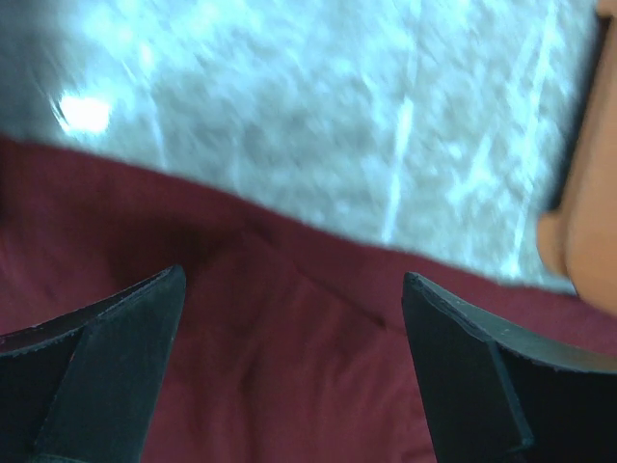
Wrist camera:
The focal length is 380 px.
Q1. How far are the pincers' tips from the cloth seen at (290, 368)?
(A) 9 centimeters
(B) 6 centimeters
A1. (A)

